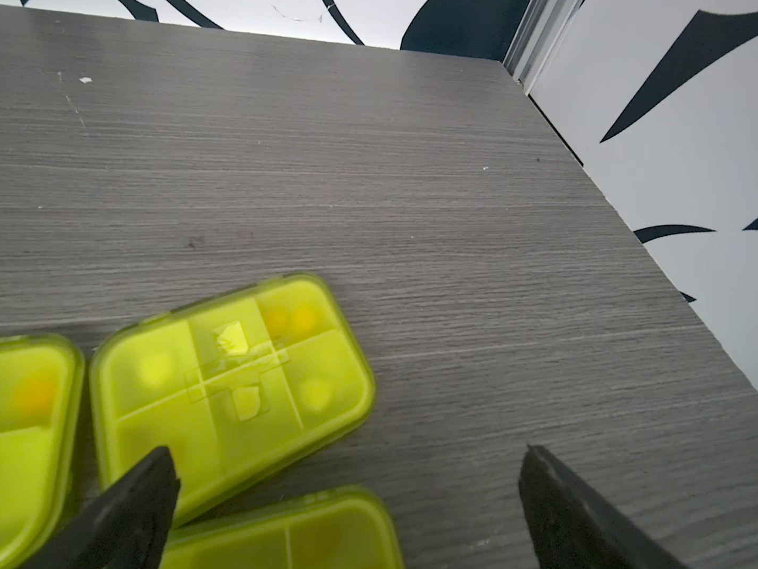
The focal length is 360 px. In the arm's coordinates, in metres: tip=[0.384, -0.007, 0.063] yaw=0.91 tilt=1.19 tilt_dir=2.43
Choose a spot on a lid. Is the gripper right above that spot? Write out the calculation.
Lid: pixel (238, 379)
Going straight down, the gripper lands at: (350, 490)
Gap right in the picture ≈ -0.043 m
Gap up in the picture ≈ 0.031 m
Picture right, in the arm's axes = (cos(yaw), sin(yaw)) = (cos(0.91), sin(0.91)) = (0.614, 0.790)
Picture up, in the arm's axes = (-sin(yaw), cos(yaw)) = (-0.790, 0.614)
Move = gap right * picture right + gap up * picture up = -0.043 * (0.614, 0.790) + 0.031 * (-0.790, 0.614) = (-0.051, -0.015) m
Goal = tip + move = (0.384, -0.007) + (-0.051, -0.015) = (0.333, -0.022) m
Distance to move = sqrt((-0.051)^2 + (-0.015)^2) = 0.053 m
Lined up (within 0.02 m)? 0.053 >= 0.02, so no
